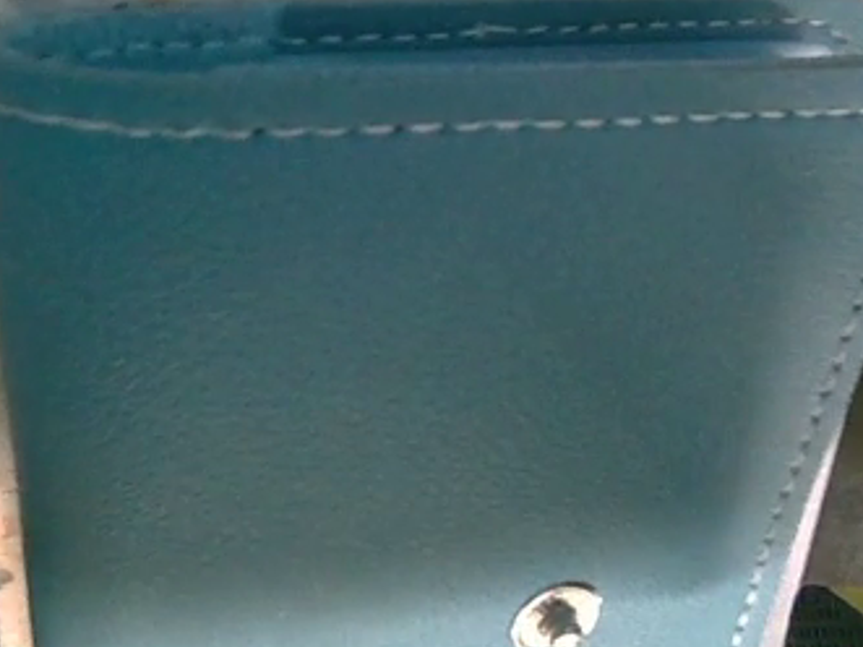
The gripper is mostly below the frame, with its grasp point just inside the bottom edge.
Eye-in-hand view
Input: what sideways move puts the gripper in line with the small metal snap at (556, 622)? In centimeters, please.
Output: Right: 1.6 cm
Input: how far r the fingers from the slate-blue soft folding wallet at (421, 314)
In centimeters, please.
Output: 3.6 cm
